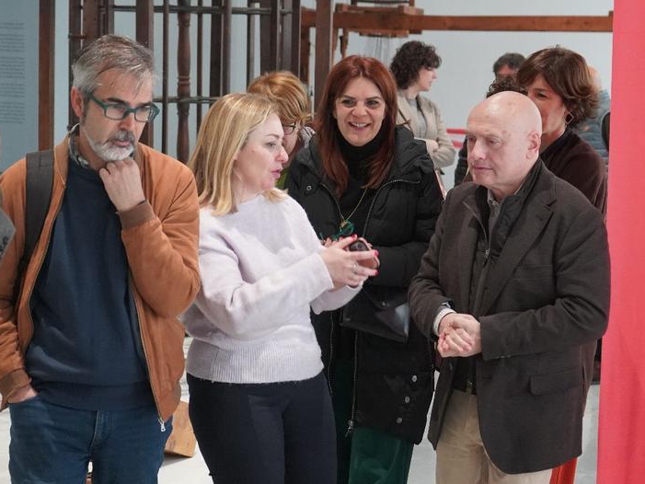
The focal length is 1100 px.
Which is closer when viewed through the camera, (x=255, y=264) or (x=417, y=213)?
(x=255, y=264)

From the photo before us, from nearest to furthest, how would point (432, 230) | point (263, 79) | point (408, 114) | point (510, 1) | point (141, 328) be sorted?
point (141, 328), point (432, 230), point (263, 79), point (408, 114), point (510, 1)

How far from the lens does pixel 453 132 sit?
398 inches

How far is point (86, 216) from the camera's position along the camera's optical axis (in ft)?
8.17

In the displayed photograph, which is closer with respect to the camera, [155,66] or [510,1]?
[155,66]

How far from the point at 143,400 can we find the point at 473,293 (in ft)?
2.97

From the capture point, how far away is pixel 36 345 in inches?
98.7

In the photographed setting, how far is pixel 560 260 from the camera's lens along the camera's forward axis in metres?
2.75

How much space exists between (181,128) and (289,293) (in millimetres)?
3087

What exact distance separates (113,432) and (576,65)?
1.90 m

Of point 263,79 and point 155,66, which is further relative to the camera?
point 263,79

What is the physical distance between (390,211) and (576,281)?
672mm

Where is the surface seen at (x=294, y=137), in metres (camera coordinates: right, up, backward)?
(-0.10, 0.37, -3.88)

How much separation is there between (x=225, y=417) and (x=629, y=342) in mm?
1174

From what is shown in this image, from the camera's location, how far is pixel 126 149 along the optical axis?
243cm

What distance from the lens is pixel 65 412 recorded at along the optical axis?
2492 millimetres

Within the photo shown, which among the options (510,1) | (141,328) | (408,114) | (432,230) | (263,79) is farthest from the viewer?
(510,1)

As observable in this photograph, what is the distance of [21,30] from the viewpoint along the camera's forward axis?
19.0 ft

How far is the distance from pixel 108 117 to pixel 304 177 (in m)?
0.99

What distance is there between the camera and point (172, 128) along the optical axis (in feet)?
26.7

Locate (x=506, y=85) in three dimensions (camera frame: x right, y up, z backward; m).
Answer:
(0.63, 0.53, -3.76)

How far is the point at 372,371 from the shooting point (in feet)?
10.5

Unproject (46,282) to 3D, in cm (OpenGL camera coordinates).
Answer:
(-62, -9, -248)
